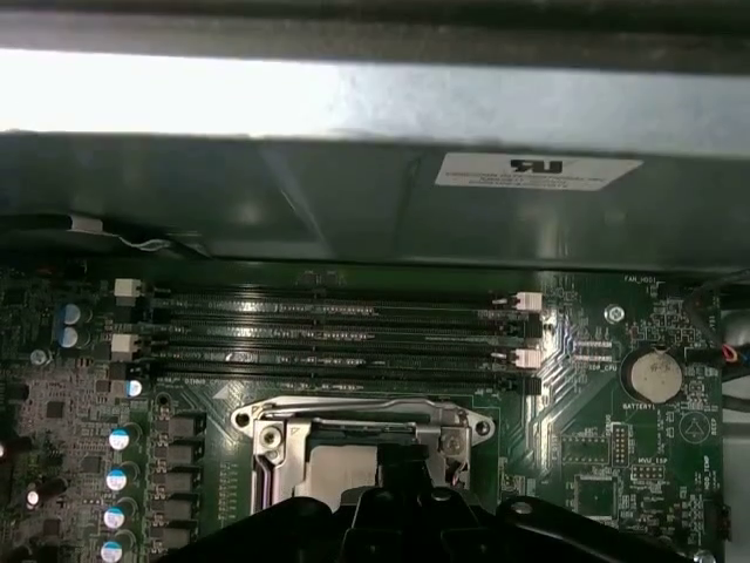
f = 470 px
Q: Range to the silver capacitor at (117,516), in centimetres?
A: The z-distance from the camera to the silver capacitor at (117,516) is 17.1 centimeters.
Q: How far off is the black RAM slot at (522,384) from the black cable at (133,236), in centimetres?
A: Going straight from the black cable at (133,236) to the black RAM slot at (522,384) covers 14.6 centimeters.
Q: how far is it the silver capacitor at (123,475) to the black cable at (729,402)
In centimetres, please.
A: The distance separating the silver capacitor at (123,475) and the black cable at (729,402) is roughly 24.5 centimeters.
